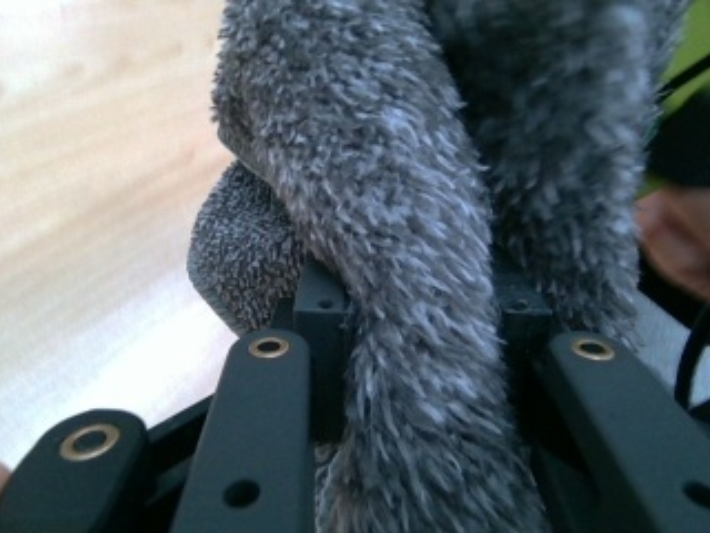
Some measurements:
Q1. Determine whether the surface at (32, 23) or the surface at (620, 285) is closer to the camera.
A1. The surface at (620, 285)

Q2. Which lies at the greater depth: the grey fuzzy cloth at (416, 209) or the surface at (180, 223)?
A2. The surface at (180, 223)

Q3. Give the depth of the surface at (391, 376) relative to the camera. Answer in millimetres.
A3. 74 millimeters

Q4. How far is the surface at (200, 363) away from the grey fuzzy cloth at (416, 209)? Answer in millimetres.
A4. 149 millimeters

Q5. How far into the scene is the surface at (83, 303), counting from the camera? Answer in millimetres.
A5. 194 millimeters

